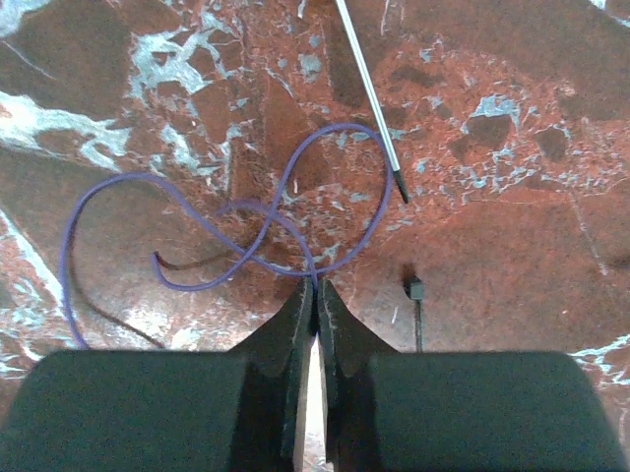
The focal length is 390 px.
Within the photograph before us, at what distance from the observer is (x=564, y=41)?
0.139 meters

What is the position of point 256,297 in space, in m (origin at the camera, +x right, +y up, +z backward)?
(-0.023, -0.024, -0.151)

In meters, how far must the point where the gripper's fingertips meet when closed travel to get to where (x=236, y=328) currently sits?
0.032

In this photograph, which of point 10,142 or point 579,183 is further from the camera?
point 579,183

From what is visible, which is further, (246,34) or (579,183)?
(579,183)

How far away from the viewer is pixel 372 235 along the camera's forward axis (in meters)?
0.149

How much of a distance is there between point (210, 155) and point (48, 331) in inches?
3.66

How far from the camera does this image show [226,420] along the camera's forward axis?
31 millimetres

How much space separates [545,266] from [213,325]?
0.138 metres

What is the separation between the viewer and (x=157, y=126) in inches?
5.26

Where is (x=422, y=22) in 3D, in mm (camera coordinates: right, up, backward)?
(37, 75, -133)

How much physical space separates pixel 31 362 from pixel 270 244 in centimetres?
10.5

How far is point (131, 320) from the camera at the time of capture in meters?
0.149

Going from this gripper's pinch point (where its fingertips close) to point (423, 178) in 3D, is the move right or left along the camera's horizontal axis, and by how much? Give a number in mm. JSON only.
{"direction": "right", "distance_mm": 47}

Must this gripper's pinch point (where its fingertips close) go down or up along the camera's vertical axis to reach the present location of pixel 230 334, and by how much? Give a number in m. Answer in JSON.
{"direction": "down", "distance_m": 0.021}

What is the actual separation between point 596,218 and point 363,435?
163 mm

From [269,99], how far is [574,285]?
0.146 metres

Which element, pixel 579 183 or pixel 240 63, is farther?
pixel 579 183

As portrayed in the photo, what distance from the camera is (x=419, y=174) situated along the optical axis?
14.5 cm

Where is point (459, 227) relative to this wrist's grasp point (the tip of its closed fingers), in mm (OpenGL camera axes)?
(63, 22, -2)

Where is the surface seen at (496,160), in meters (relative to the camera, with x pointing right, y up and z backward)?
(0.069, 0.029, -0.147)

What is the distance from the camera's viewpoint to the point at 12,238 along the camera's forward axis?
0.452 feet

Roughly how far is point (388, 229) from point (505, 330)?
70 mm

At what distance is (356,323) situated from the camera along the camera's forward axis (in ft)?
0.320

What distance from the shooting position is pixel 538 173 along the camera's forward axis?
0.490 ft
